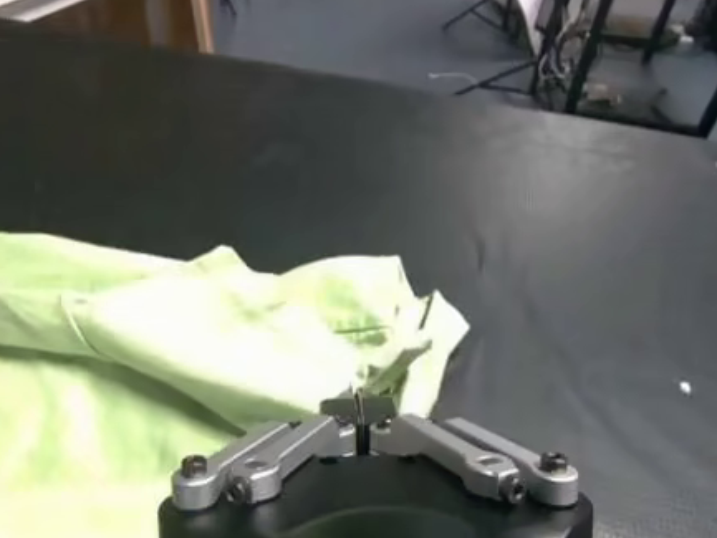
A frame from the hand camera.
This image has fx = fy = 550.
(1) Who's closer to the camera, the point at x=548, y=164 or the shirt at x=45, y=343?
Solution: The shirt at x=45, y=343 is closest.
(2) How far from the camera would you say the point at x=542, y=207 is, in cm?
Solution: That's 42.0 cm.
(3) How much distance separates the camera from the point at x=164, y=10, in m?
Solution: Around 1.183 m.
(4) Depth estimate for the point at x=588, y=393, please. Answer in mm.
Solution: Maybe 294 mm.
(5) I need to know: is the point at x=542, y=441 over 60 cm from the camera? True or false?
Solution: false
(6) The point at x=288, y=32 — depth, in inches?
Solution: 117.7 in, roughly.
